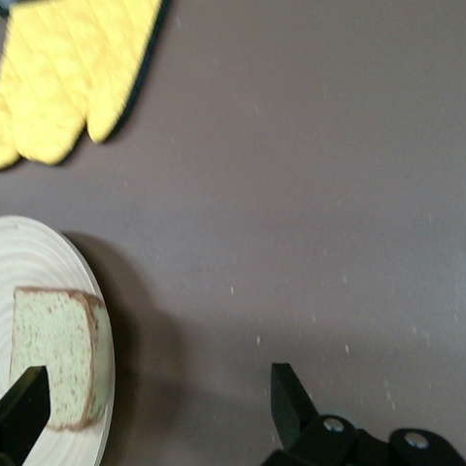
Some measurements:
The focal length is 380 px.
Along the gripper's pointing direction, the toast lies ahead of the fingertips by 133 millimeters.
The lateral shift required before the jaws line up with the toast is 91 millimeters to the left.
